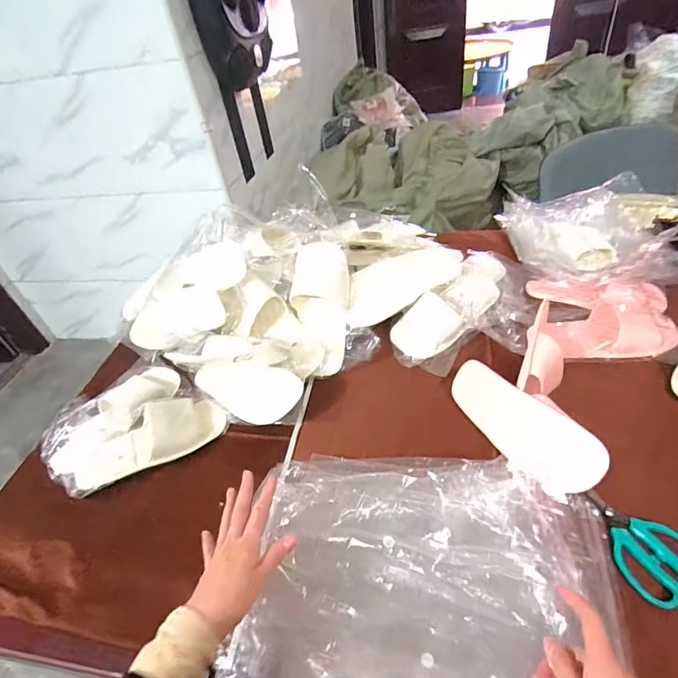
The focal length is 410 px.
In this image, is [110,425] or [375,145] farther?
[375,145]

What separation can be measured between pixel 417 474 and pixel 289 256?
47.3cm

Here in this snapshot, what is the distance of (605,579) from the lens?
46.5cm

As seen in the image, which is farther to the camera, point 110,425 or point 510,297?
point 510,297

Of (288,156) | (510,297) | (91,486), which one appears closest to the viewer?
(91,486)

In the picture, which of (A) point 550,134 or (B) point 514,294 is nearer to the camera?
(B) point 514,294

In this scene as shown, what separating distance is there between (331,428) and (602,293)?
0.544 meters

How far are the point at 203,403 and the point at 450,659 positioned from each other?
50.6 cm

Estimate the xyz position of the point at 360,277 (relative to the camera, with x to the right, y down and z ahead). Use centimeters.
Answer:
(4.2, -12.0, 80.5)

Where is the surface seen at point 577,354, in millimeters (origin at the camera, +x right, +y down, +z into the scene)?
(410, 27, 711)

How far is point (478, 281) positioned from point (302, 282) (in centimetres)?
35.3

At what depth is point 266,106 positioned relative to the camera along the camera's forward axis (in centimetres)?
209.5

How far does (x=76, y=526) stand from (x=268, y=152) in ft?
5.293

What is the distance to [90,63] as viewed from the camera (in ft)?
4.572

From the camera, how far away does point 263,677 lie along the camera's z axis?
436 millimetres

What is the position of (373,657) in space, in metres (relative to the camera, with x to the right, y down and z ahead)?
(0.036, 0.334, 0.433)

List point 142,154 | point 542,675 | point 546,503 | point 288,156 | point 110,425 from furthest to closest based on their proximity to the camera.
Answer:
1. point 288,156
2. point 142,154
3. point 110,425
4. point 546,503
5. point 542,675

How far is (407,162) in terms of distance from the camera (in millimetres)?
2082

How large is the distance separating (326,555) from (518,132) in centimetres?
215.3

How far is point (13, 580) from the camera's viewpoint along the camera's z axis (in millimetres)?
561

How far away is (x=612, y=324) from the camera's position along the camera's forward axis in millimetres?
714

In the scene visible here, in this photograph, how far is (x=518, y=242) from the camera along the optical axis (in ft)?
3.092

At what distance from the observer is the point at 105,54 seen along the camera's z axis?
1.439 metres
